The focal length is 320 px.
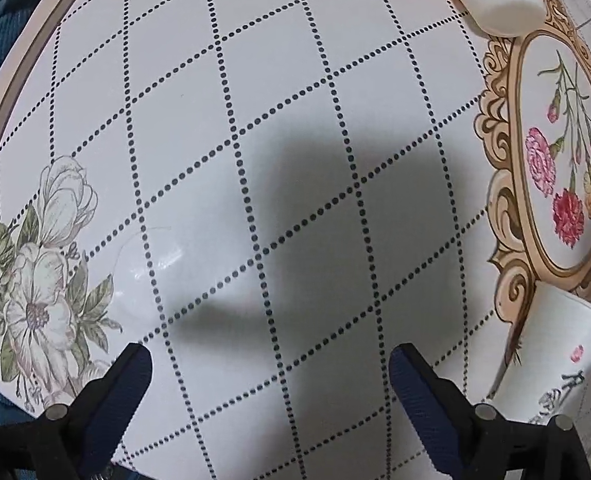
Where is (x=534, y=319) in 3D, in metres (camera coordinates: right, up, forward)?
(0.199, -0.061, 0.200)

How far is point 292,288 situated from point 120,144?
0.16 metres

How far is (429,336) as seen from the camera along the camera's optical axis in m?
0.22

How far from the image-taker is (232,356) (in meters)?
0.21

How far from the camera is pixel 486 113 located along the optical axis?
223mm

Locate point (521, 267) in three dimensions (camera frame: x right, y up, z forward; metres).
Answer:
(0.202, -0.021, 0.229)

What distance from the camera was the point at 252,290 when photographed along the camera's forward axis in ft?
0.68

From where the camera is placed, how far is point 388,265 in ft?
0.71

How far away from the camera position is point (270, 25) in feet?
0.68

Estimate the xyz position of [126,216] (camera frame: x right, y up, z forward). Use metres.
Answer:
(-0.118, 0.018, 0.200)

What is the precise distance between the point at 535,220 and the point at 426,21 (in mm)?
203

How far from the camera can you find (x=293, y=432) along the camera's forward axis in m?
0.21

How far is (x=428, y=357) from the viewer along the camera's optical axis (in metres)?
0.22

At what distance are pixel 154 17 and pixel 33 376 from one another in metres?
0.34

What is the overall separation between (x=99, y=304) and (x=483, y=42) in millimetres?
409

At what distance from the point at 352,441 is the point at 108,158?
0.952ft

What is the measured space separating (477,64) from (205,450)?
1.337 feet

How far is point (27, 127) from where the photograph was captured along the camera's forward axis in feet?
0.63
